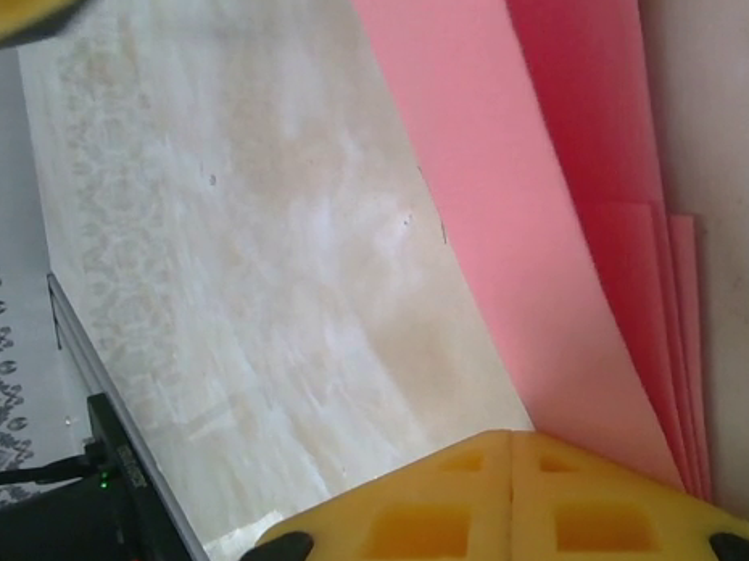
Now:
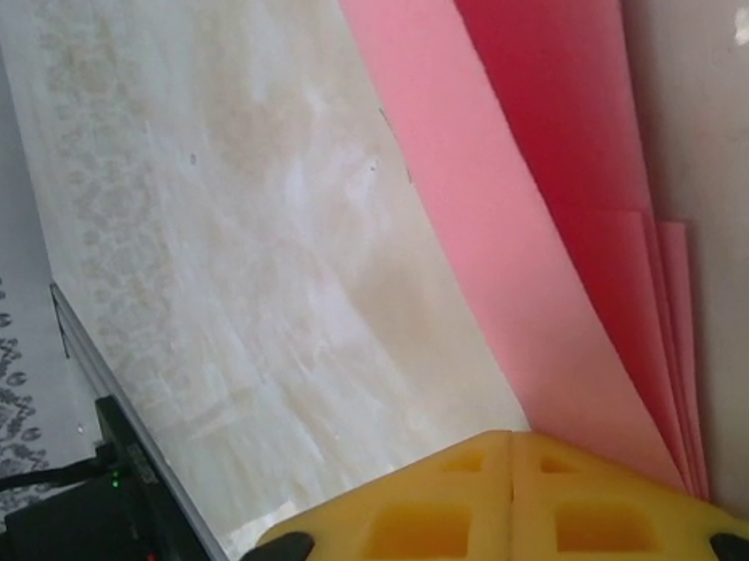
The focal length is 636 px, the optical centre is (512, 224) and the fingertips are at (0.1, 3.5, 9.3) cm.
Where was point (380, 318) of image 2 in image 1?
[401, 368]
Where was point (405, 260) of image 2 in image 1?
[433, 318]
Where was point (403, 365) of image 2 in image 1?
[420, 416]
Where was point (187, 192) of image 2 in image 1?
[204, 210]
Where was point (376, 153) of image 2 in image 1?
[410, 208]
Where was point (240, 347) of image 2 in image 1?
[248, 369]
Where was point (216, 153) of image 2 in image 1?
[238, 179]
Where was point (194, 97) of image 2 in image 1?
[218, 118]
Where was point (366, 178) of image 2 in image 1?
[397, 230]
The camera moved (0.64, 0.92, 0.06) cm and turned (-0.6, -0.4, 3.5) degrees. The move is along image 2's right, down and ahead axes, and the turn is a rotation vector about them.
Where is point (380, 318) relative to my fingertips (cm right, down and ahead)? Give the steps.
Same point in image 1: (401, 368)
Lens distortion: small
Without the rotation = (401, 368) rotated by (0.6, 0.4, -3.5) degrees = (415, 367)
Shift in y = 367 - 318 = 49 px
Pixels from centre = 367 - 224 = 143 px
Depth = (focal length * move down - pixels from centre * move ahead) / shift = (636 * 0.92 - 143 * 0.06) / 49 = (585.12 - 8.58) / 49 = 576.54 / 49 = 11.8 cm
Right of the camera = (x - centre x) * depth / focal length = (380 - 512) * 11.8 / 636 = -2.4 cm
Down from the camera = (y - centre y) * depth / focal length = (318 - 224) * 11.8 / 636 = 1.7 cm
From the fingertips = (right, down, depth) - fingertips = (-2.4, 1.7, 11.8) - (0.1, 3.5, 9.3) = (-2.5, -1.8, 2.5) cm
Would closing now pinch that exact spot? no
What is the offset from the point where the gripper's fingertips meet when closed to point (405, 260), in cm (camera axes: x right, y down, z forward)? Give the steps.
Same point in image 1: (433, 318)
Lens distortion: small
Without the rotation = (433, 318) rotated by (0.6, 0.4, -3.5) degrees = (443, 316)
Shift in y = 316 - 260 = 56 px
Pixels from centre = 316 - 224 = 92 px
Depth = (focal length * move down - pixels from centre * move ahead) / shift = (636 * 0.92 - 92 * 0.06) / 56 = (585.12 - 5.52) / 56 = 579.6 / 56 = 10.3 cm
Right of the camera = (x - centre x) * depth / focal length = (405 - 512) * 10.3 / 636 = -1.7 cm
Down from the camera = (y - centre y) * depth / focal length = (260 - 224) * 10.3 / 636 = 0.6 cm
From the fingertips = (right, down, depth) - fingertips = (-1.7, 0.6, 10.3) - (0.1, 3.5, 9.3) = (-1.8, -2.9, 1.0) cm
Would closing now pinch that exact spot? no
